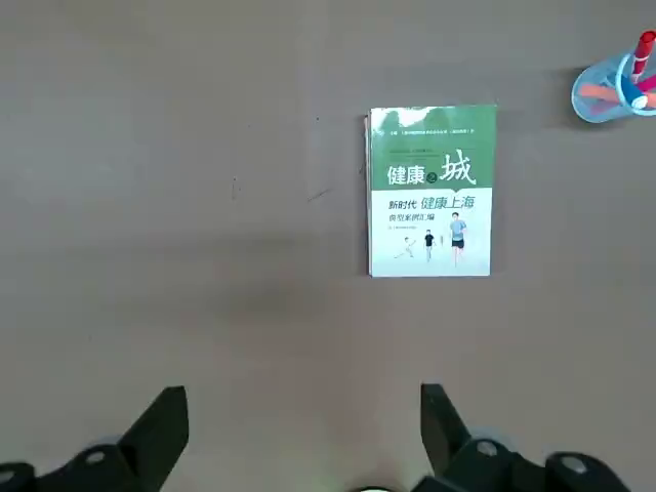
(1) Camera distance of the surface at (400, 71)? Report lengths in inches. Leave out the unit.
Solution: 22.7
(2) Looking at this photo, is the surface at (200, 451) or the surface at (620, 16) farther from where the picture was taken?
Solution: surface at (200, 451)
(3) Estimate how far from the lens the surface at (114, 112) is. Report lengths in inches. Leave out the unit.
Solution: 23.4
